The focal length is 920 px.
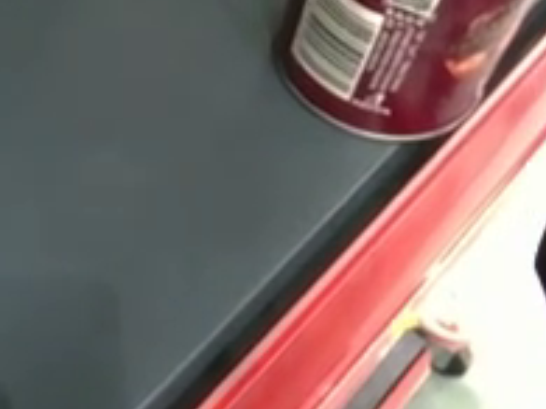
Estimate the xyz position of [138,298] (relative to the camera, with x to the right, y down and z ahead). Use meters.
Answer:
(-0.036, 0.025, 0.242)

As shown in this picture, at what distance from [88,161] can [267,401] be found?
3.36 inches

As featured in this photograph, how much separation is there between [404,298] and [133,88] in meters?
0.106

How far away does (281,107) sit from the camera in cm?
28.8

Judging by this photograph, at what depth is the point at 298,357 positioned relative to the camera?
0.841 ft

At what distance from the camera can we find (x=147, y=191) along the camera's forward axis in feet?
0.859

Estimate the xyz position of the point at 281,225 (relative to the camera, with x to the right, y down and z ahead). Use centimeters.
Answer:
(0.1, 0.6, 26.4)

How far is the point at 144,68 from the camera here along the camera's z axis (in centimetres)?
28.7

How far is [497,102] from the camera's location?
1.018ft

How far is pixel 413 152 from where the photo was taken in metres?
0.290

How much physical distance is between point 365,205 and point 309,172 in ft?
0.062

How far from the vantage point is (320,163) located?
279 mm

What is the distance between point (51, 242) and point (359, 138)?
9.8 cm

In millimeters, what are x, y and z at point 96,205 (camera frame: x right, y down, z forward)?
(-50, 1, 256)

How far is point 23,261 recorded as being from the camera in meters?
0.241

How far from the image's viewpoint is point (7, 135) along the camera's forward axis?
0.264 metres
